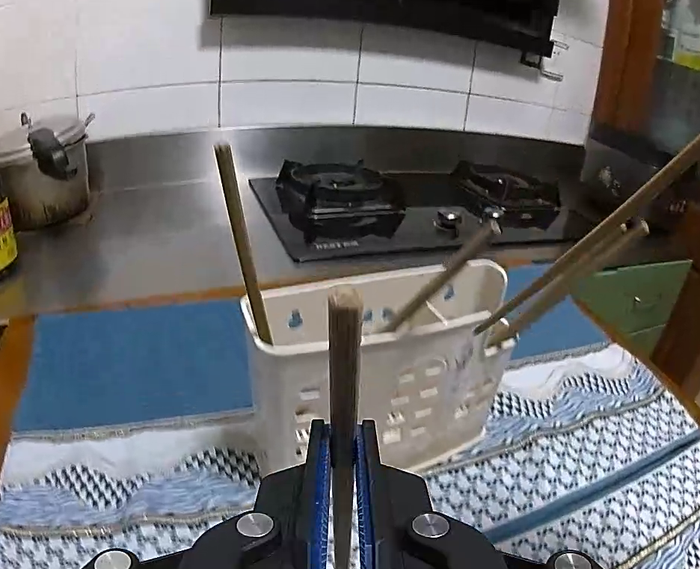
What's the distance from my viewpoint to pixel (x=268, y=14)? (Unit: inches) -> That's 33 inches.
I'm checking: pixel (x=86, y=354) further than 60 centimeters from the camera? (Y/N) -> N
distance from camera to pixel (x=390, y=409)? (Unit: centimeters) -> Estimated at 29 centimeters.
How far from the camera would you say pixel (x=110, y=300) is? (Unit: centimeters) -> 55 centimeters or so.
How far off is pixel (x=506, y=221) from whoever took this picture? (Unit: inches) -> Close to 36 inches.
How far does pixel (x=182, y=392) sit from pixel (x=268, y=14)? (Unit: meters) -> ~0.81 meters
